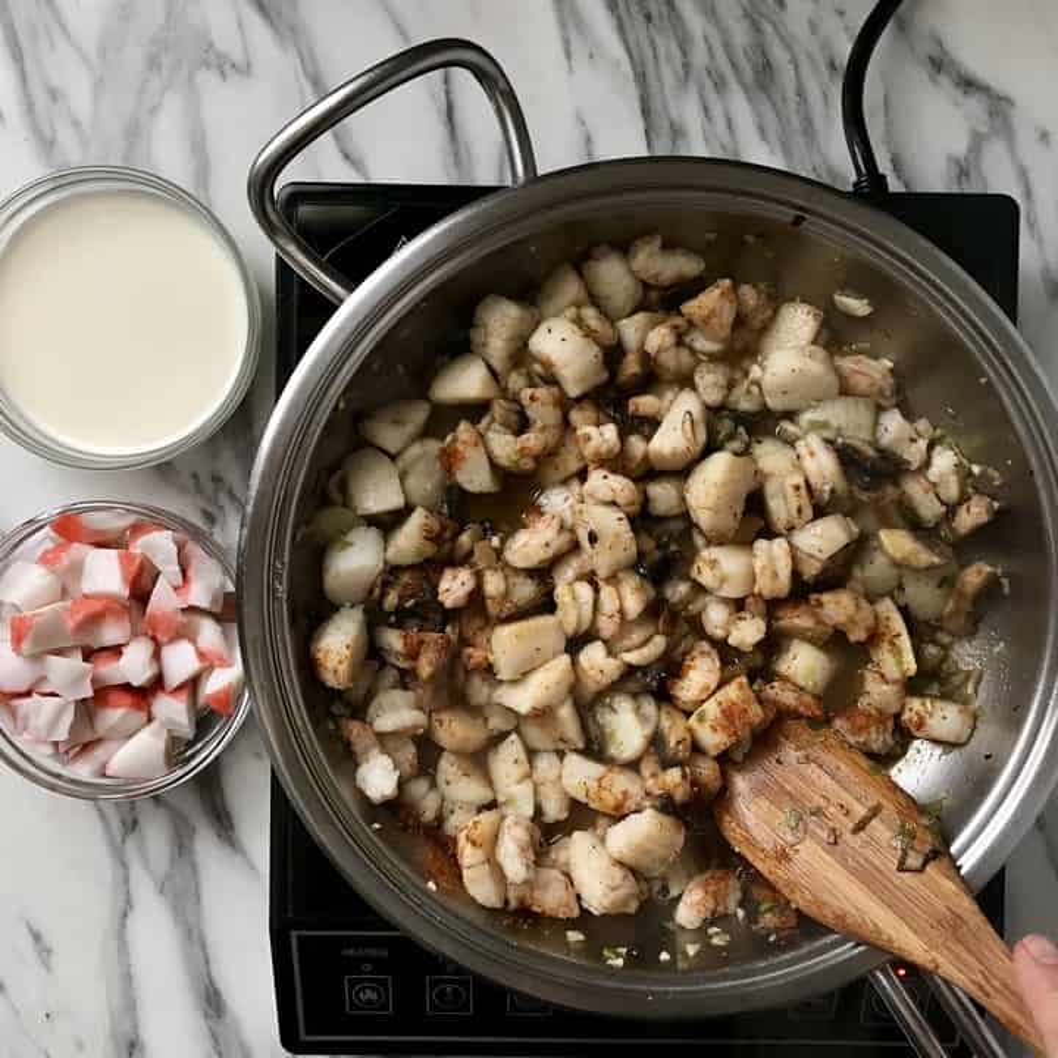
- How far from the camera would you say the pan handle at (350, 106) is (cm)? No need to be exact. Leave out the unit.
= 74
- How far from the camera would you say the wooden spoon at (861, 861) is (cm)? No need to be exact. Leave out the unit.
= 79
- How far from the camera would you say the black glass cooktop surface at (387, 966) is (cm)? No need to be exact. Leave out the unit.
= 84
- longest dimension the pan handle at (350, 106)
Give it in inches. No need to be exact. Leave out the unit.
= 4
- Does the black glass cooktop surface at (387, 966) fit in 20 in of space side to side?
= yes
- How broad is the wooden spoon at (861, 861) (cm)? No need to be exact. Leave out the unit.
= 6
